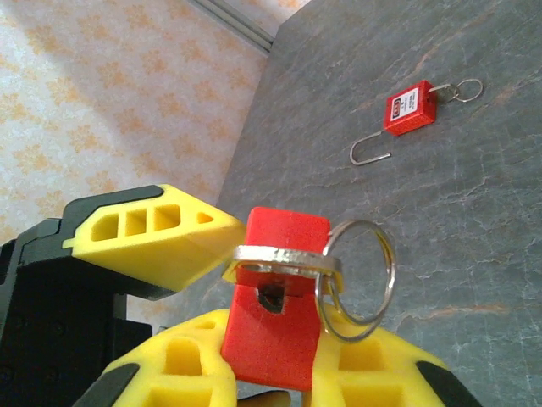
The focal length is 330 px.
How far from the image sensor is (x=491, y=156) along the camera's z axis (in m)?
0.256

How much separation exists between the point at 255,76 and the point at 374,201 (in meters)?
0.610

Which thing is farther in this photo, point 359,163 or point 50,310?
point 359,163

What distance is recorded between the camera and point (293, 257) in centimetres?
6.2

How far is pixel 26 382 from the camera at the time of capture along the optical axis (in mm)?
106

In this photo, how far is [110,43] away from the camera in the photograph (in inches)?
26.31

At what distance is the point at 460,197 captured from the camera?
265 mm

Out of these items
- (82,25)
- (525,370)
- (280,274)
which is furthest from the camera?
(82,25)

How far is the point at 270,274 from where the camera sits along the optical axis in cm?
6.5

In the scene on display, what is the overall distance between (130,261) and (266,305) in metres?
0.076

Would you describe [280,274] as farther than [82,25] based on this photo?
No

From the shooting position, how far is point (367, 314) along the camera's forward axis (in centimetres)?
29.8

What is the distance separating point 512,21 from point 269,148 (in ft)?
1.239

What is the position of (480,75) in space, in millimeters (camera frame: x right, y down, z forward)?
(182, -110, 289)

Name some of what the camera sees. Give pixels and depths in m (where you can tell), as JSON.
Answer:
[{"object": "ring", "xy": [356, 280]}, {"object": "red padlock", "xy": [284, 297], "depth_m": 0.074}, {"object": "silver key", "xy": [288, 259], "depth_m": 0.062}]

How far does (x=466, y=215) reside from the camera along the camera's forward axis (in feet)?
0.839

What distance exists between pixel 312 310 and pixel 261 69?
0.860 m

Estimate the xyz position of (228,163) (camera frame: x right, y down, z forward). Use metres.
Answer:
(-0.112, -0.091, 0.808)
